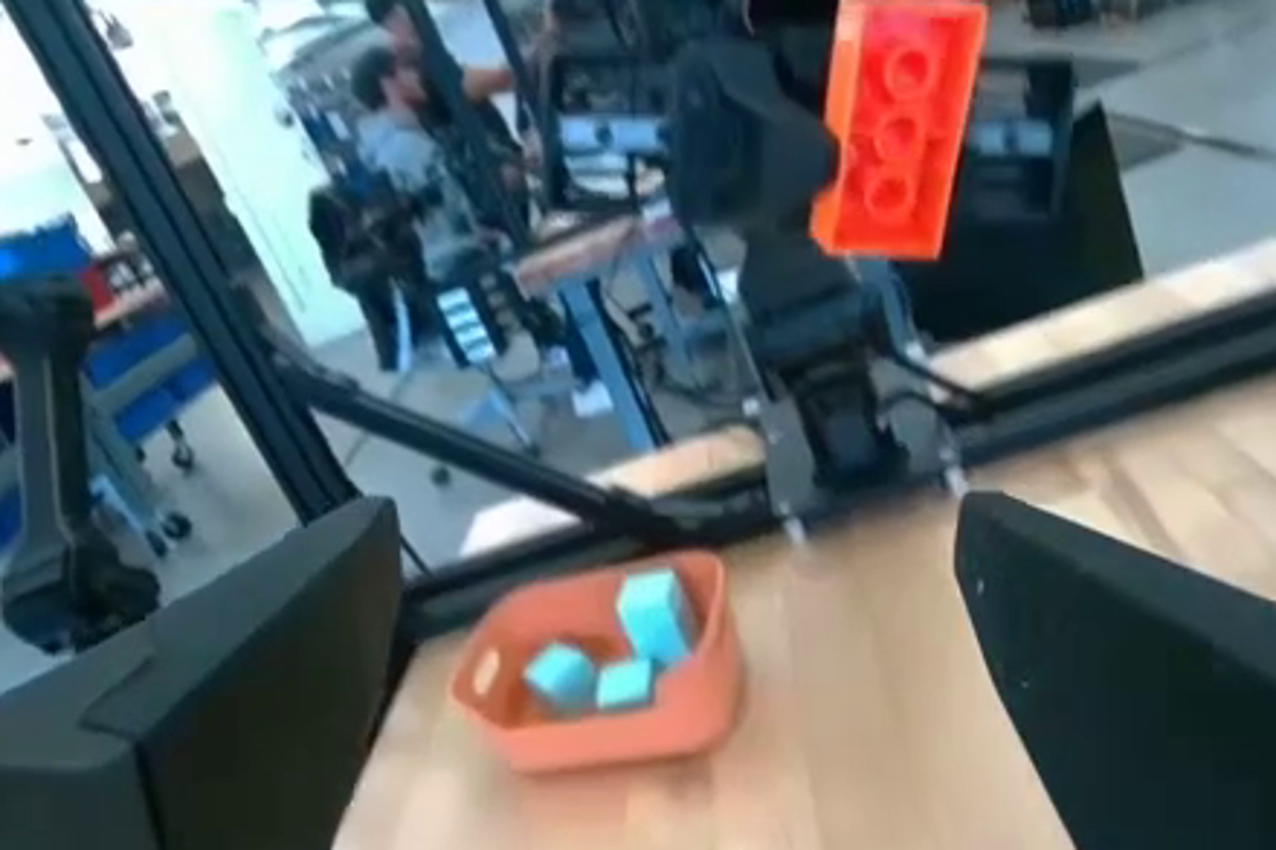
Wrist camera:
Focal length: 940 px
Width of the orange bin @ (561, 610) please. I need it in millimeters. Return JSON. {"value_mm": 110}
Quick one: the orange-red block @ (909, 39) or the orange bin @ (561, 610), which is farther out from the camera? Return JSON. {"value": "orange bin"}
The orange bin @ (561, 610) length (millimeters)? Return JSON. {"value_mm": 160}
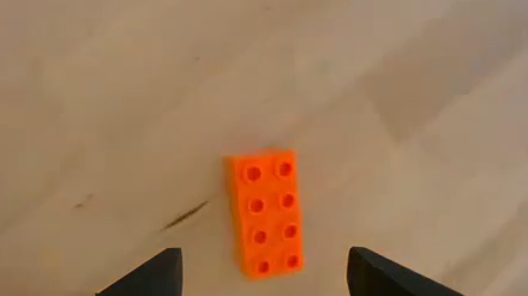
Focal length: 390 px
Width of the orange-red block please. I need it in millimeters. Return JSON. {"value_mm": 37}
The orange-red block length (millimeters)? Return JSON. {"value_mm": 69}
